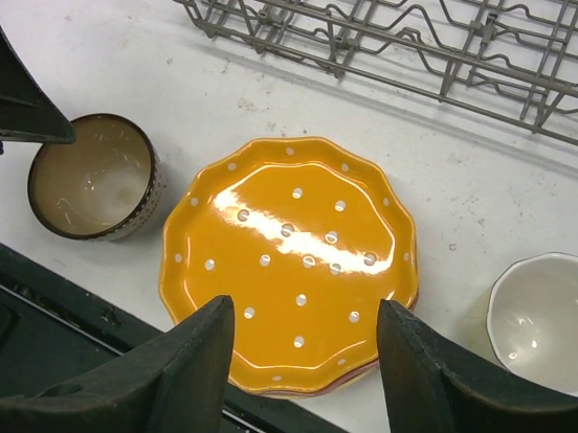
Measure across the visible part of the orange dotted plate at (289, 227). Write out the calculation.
Physical size ~ 19.2 cm
Opposite edges: (223, 159), (356, 369)
Size in the image = sqrt((356 - 223)**2 + (369 - 159)**2) = 249 px
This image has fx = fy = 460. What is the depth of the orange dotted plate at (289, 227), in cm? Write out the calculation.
Distance = focal length * physical size / size in the image = 460 * 19.2 / 249 = 35.5 cm
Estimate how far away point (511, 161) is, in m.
0.402
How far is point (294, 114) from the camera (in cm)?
43.6
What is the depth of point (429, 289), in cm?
38.2
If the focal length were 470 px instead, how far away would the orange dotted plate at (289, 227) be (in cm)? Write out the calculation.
Distance = focal length * physical size / size in the image = 470 * 19.2 / 249 = 36.2 cm
